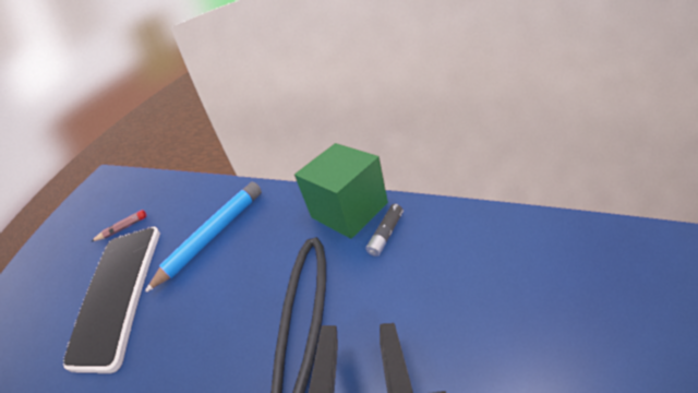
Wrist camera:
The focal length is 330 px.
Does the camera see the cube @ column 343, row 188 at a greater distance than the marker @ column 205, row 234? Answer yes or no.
No
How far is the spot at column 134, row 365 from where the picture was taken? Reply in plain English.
Looking through the camera, the spot at column 134, row 365 is about 19.0 centimetres away.
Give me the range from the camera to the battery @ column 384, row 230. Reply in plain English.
The battery @ column 384, row 230 sits 23.1 centimetres from the camera.
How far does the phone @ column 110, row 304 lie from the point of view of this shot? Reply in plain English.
The distance between the lens and the phone @ column 110, row 304 is 23.1 centimetres.
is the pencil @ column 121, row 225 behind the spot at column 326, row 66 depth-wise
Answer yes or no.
No
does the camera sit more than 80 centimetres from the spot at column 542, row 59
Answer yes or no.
No
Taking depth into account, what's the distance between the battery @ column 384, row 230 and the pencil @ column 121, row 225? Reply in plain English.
In the real scene, the battery @ column 384, row 230 and the pencil @ column 121, row 225 are separated by 30.2 centimetres, point to point.
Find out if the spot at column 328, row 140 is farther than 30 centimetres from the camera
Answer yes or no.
Yes
